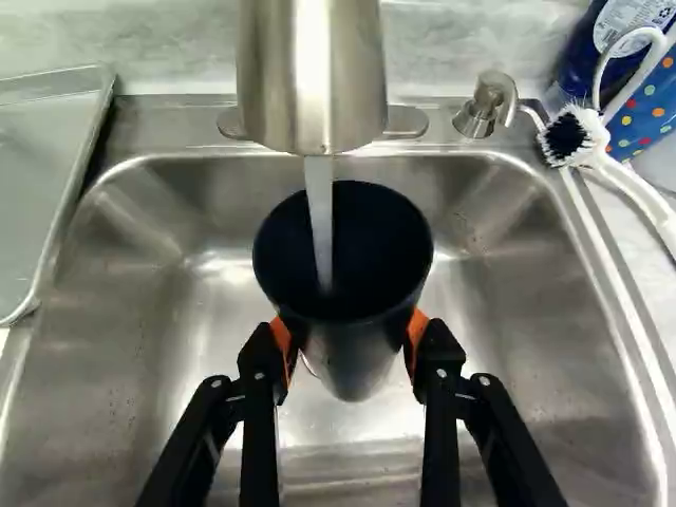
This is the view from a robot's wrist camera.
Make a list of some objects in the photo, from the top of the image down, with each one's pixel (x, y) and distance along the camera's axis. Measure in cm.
stainless steel faucet: [311, 77]; 7.2 cm
stainless steel faucet: [495, 97]; 28.6 cm
white dish brush: [577, 136]; 27.4 cm
stainless steel sink: [155, 293]; 34.5 cm

